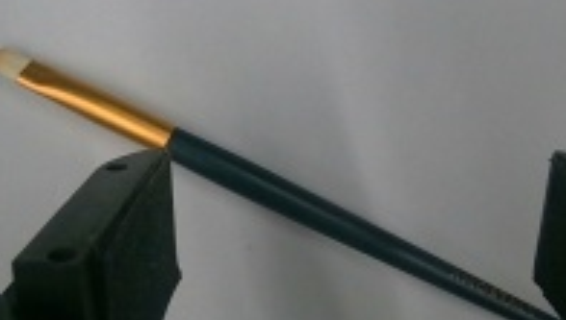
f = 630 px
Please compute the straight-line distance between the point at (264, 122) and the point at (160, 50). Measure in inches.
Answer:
about 1.1in
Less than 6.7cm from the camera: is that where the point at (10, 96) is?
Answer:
no
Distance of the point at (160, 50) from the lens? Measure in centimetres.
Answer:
about 14.5cm
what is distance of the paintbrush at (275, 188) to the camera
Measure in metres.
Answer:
about 0.143m
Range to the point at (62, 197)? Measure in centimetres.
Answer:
about 14.6cm
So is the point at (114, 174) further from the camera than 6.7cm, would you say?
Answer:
yes
